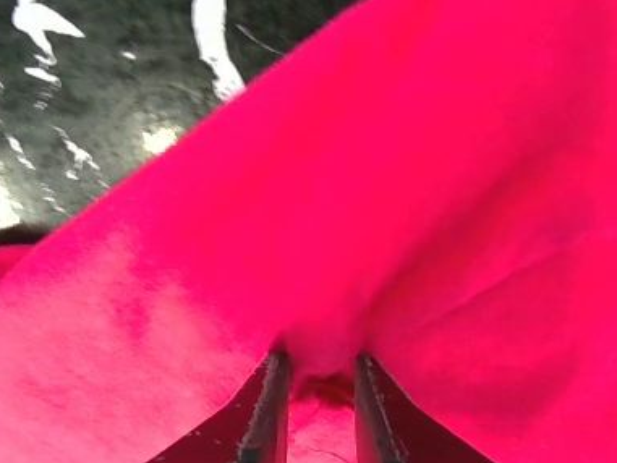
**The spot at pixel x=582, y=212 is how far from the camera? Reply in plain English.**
From where the picture was taken, the spot at pixel x=582, y=212 is about 0.124m away.

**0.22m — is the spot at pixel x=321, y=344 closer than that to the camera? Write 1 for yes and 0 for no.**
1

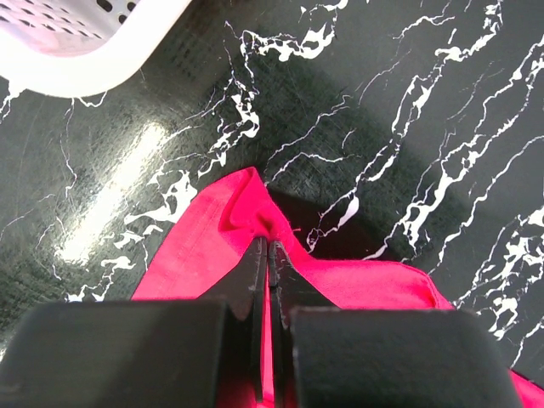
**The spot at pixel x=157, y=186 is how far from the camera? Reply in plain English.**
From where the picture was taken, the spot at pixel x=157, y=186 is about 0.237m away.

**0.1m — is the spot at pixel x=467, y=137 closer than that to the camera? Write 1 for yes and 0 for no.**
0

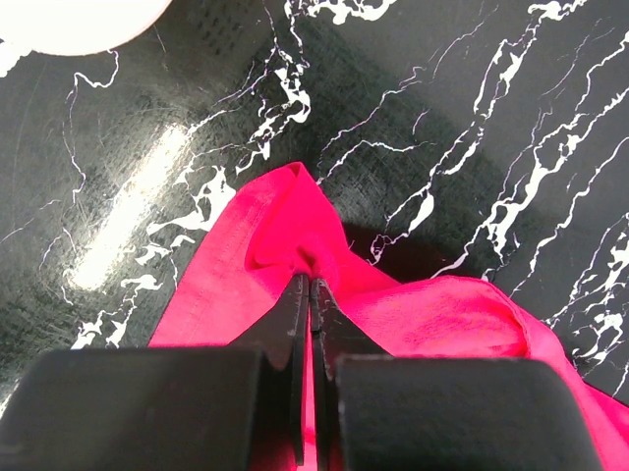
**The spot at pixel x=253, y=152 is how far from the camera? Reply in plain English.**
From where the picture was taken, the spot at pixel x=253, y=152 is about 0.221m away.

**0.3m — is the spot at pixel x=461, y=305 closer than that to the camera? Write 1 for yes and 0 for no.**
1

